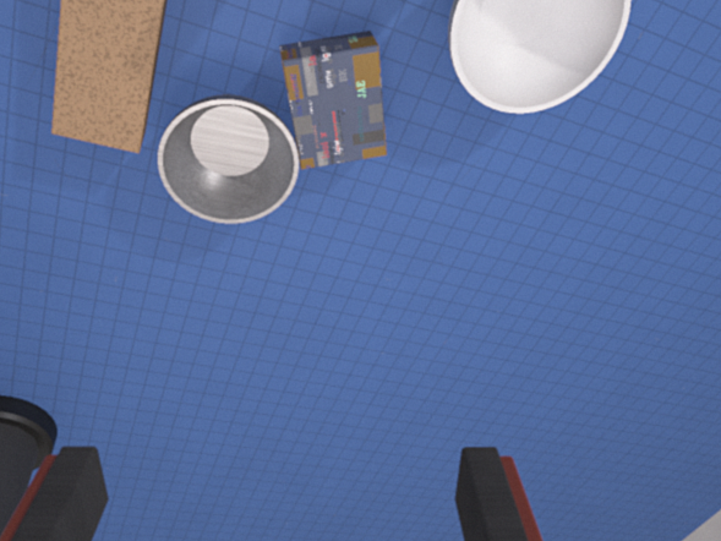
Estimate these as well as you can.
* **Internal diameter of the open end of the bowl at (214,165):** 0.079 metres
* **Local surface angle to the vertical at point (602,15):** 26 deg
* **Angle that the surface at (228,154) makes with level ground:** 0 deg
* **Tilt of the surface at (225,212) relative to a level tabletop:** 79 deg
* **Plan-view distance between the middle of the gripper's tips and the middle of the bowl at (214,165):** 0.064 metres
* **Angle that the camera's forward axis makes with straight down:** 39 deg
